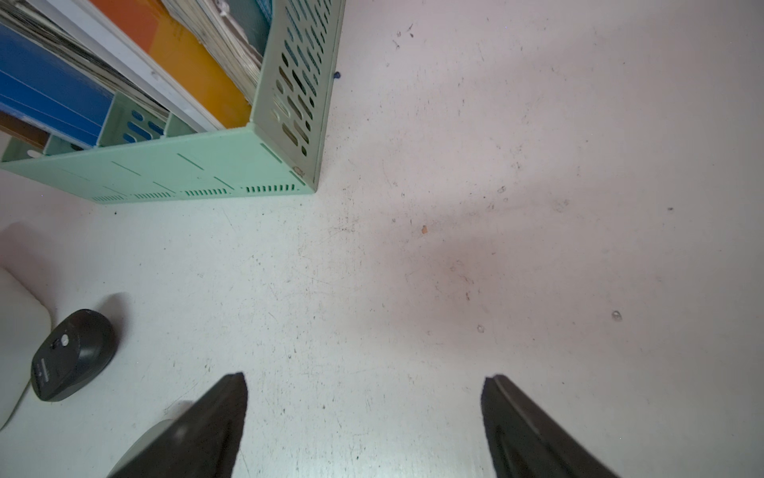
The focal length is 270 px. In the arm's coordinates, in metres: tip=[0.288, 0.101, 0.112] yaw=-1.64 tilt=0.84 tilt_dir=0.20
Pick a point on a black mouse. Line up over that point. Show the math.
Black mouse: pixel (75, 352)
Where the gripper would land: (412, 366)
Offset right in the picture: about -0.313 m
Offset up in the picture: about 0.003 m
Picture right, in the arm's axes = (cos(yaw), sin(yaw)) = (cos(-1.64), sin(-1.64)) = (-0.069, -0.998)
Picture up, in the arm's axes = (-sin(yaw), cos(yaw)) = (0.998, -0.069)
Move = offset right * picture right + offset up * picture up = -0.313 * (-0.069, -0.998) + 0.003 * (0.998, -0.069) = (0.025, 0.312) m
Target = tip + move = (0.288, 0.101) + (0.025, 0.312) = (0.313, 0.413) m
Distance to move = sqrt(0.025^2 + 0.312^2) = 0.313 m
Lined up already (within 0.02 m)? 0.313 >= 0.02, so no
